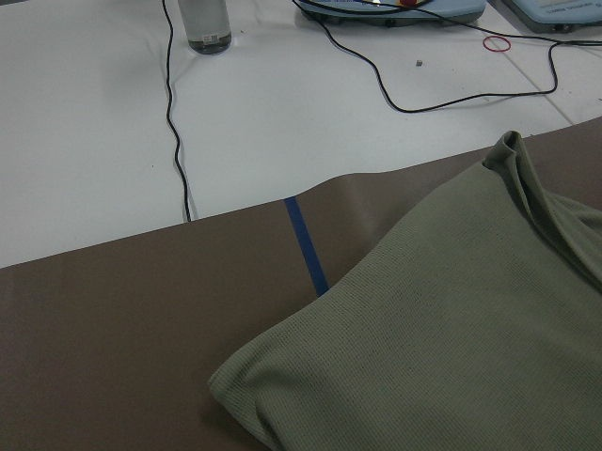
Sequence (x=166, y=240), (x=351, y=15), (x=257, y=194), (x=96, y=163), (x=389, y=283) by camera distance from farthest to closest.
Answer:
(x=351, y=15), (x=96, y=163), (x=257, y=194), (x=166, y=240), (x=389, y=283)

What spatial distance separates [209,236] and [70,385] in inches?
5.71

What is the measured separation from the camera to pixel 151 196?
524 mm

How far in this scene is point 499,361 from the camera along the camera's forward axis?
0.296m

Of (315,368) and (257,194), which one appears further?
(257,194)

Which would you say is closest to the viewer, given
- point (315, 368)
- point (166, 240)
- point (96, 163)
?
point (315, 368)

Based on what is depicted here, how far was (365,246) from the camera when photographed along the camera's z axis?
1.155ft

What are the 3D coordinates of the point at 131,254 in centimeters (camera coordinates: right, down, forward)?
(-13.8, 2.1, 35.5)

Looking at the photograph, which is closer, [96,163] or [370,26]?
[96,163]

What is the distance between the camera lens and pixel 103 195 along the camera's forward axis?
52.8cm

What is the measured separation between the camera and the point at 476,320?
313 millimetres

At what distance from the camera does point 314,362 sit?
0.983 feet

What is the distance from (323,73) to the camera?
2.144 ft

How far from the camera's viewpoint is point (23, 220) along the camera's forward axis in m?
0.510

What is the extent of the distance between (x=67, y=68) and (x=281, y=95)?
0.345 metres

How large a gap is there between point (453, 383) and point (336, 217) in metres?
0.155

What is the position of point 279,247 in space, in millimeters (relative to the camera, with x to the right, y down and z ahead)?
(-18, 16, 354)

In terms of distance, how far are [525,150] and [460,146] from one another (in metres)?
0.186

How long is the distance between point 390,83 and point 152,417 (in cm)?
53.6

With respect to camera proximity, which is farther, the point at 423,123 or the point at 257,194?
the point at 423,123

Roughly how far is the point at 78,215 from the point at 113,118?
16.9cm

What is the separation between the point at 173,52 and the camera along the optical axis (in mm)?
696

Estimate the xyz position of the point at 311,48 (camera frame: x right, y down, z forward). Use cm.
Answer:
(1.6, -28.4, 69.0)
